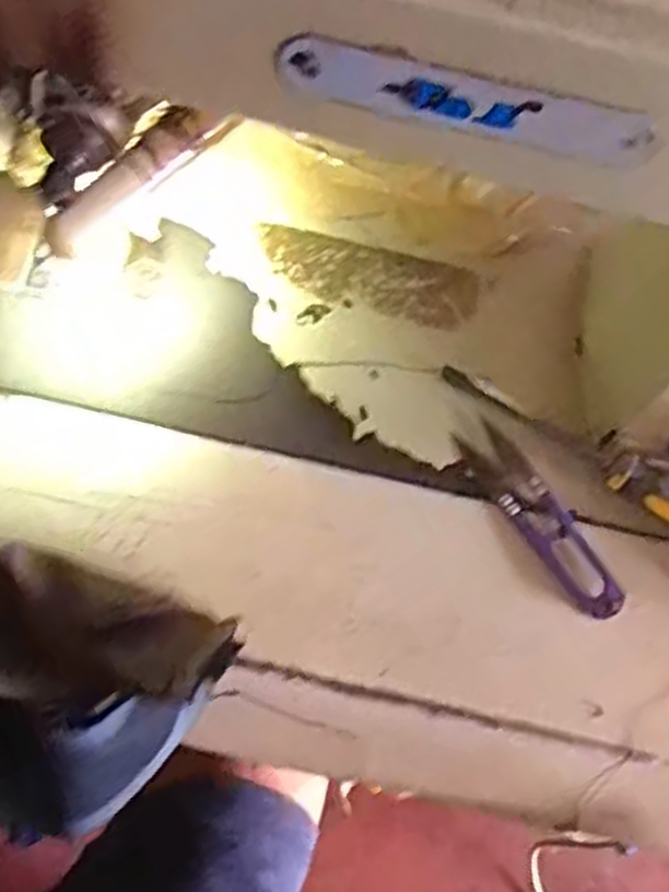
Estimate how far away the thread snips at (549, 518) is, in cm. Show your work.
Edge pixels: (458, 435), (604, 619)
Actual size ≈ 10.4 cm
Size in pixels = √((604 − 458)² + (619 − 435)²) = 235 px
Focal length ≈ 870 px
Distance = focal length × actual size ÷ size in pixels = 870 × 10.4 ÷ 235 = 38.5 cm
